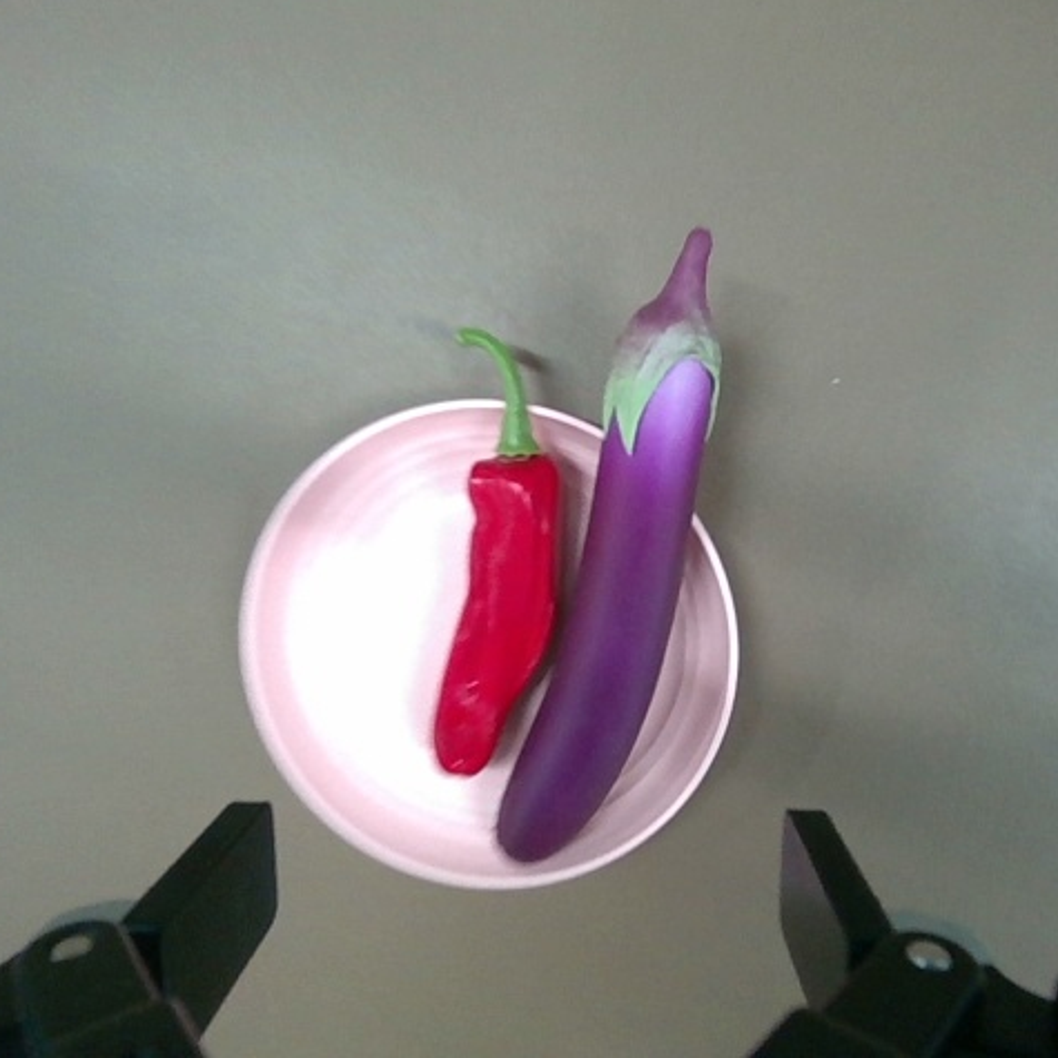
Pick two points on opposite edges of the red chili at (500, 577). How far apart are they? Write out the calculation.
Physical size ≈ 15.7 cm
Edge pixels: (489, 760), (514, 362)
Apparent size = √((514 - 489)² + (760 - 362)²) = 399 px
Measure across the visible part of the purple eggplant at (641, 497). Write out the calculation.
Physical size ≈ 24.1 cm
Edge pixels: (551, 854), (708, 234)
Apparent size = √((708 - 551)² + (854 - 234)²) = 640 px
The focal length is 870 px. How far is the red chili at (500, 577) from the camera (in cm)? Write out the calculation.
Depth = focal length · physical size / apparent size = 870 · 15.7 / 399 = 34.2 cm
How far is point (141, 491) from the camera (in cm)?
37.0
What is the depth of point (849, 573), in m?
0.350
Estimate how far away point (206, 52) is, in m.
0.343
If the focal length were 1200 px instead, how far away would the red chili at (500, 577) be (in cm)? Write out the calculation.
Depth = focal length · physical size / apparent size = 1200 · 15.7 / 399 = 47.2 cm
